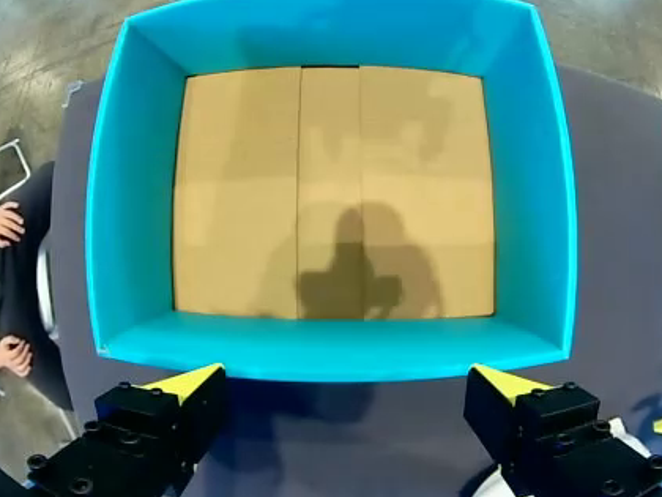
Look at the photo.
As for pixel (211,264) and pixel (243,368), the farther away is pixel (211,264).
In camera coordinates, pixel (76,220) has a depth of 35.9cm.
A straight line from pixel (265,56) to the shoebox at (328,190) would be 16.5cm long.
